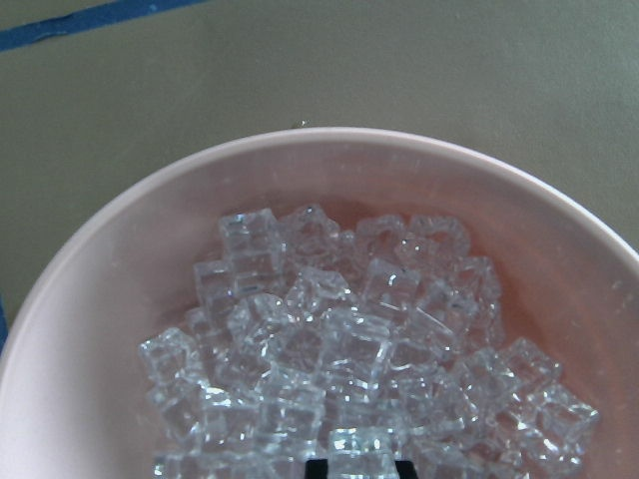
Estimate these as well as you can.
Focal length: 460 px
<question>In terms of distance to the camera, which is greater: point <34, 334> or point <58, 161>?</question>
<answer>Point <58, 161>.</answer>
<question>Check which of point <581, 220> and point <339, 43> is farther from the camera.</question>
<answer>Point <339, 43>.</answer>
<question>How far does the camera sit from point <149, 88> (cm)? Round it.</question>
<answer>22 centimeters.</answer>
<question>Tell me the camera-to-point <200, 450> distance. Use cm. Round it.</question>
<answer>17 centimeters.</answer>
